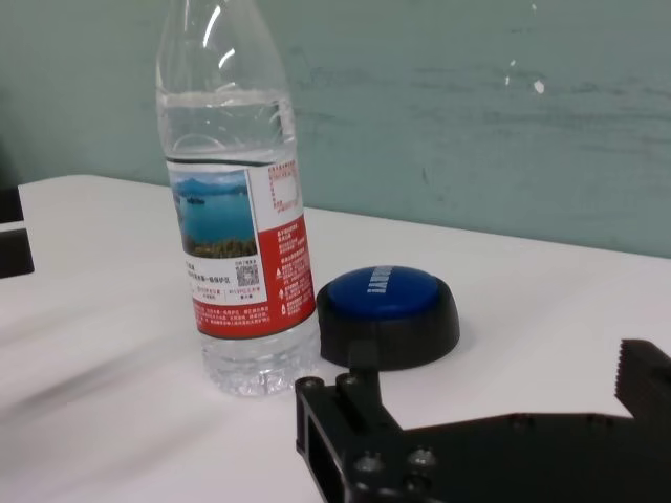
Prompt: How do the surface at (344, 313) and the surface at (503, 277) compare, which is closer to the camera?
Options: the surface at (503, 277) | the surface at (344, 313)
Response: the surface at (344, 313)

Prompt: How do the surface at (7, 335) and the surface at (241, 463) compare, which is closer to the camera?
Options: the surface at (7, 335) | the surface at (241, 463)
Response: the surface at (241, 463)

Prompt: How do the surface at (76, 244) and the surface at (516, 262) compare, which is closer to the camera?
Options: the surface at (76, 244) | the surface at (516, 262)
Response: the surface at (516, 262)

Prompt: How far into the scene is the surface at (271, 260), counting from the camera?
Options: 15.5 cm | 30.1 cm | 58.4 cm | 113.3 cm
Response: 30.1 cm

